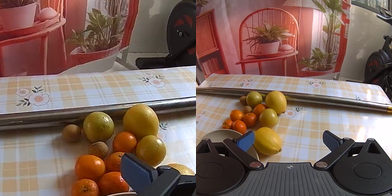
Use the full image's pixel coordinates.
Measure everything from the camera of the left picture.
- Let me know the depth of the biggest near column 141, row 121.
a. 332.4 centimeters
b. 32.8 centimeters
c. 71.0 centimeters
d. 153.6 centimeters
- b
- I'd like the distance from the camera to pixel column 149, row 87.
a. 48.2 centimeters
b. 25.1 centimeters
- a
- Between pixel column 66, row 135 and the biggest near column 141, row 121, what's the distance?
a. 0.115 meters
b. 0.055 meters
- a
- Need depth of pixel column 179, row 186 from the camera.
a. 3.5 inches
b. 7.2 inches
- a
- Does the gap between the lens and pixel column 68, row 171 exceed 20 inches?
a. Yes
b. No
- b
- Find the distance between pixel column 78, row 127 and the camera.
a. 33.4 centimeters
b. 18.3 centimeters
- a
